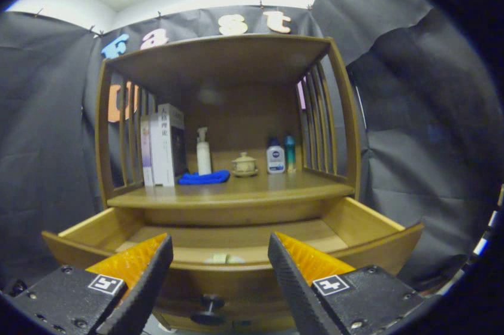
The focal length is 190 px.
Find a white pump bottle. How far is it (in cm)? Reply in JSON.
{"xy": [203, 151], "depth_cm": 63.0}
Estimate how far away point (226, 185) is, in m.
0.50
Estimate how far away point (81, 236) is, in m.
0.24
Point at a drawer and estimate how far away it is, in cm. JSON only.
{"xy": [231, 241], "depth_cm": 37.2}
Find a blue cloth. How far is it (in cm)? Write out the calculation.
Position in the image: (204, 177)
Edges: (177, 180), (229, 175)
Apparent size = √((229 - 177)² + (180 - 175)²) = 52 px
Real size ≈ 15.6 cm
Depth = focal length × real size / apparent size = 190 × 15.6 / 52 = 57.0 cm
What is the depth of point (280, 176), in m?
0.58
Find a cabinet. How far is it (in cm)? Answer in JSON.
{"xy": [225, 122], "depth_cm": 66.6}
